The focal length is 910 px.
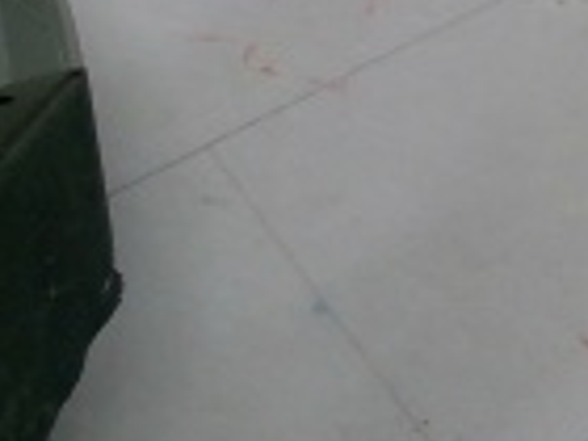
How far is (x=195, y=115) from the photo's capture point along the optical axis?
193mm

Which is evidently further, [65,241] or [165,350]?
[165,350]

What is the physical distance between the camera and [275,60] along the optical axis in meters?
0.201

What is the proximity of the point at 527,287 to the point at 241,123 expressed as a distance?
68 mm

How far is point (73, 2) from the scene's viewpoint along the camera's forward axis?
0.677ft

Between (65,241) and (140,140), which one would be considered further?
(140,140)

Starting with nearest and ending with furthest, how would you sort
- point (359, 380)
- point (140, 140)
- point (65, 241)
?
point (65, 241), point (359, 380), point (140, 140)

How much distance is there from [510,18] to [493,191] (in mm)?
49

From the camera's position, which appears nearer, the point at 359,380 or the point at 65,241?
the point at 65,241

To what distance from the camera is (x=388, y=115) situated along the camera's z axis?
0.643ft

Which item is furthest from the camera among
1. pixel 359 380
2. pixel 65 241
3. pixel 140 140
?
pixel 140 140

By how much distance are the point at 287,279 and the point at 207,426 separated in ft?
0.103

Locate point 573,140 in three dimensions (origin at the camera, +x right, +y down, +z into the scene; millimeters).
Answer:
(62, -18, 195)

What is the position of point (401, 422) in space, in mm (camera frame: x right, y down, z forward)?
(19, 36, 162)

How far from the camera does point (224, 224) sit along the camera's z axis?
0.593ft

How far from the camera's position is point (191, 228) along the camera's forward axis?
0.590ft

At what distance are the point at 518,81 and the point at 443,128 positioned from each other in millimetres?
23

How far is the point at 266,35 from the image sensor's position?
0.205 m

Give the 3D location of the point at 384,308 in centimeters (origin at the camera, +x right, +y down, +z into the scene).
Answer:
(1.8, 1.7, 17.3)

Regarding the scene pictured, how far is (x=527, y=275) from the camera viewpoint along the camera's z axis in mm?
178

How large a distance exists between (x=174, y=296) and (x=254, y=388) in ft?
0.076

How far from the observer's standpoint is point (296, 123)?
7.63 inches
